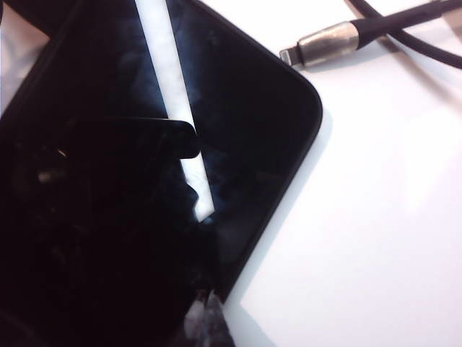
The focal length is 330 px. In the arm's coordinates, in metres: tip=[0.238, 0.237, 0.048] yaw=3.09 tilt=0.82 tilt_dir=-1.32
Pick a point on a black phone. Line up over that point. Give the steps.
Black phone: at (143, 189)
Where the gripper would land: (220, 294)
Gap right in the picture ≈ -0.024 m
Gap up in the picture ≈ 0.033 m
Picture right, in the arm's axes = (cos(yaw), sin(yaw)) = (cos(3.09), sin(3.09)) = (-0.999, 0.052)
Picture up, in the arm's axes = (-sin(yaw), cos(yaw)) = (-0.052, -0.999)
Move = gap right * picture right + gap up * picture up = -0.024 * (-0.999, 0.052) + 0.033 * (-0.052, -0.999) = (0.022, -0.034) m
Target = tip + move = (0.238, 0.237) + (0.022, -0.034) = (0.260, 0.203) m
Length of the move = sqrt(0.022^2 + (-0.034)^2) = 0.040 m
Lined up to begin with (within 0.02 m)? 0.040 >= 0.02, so no
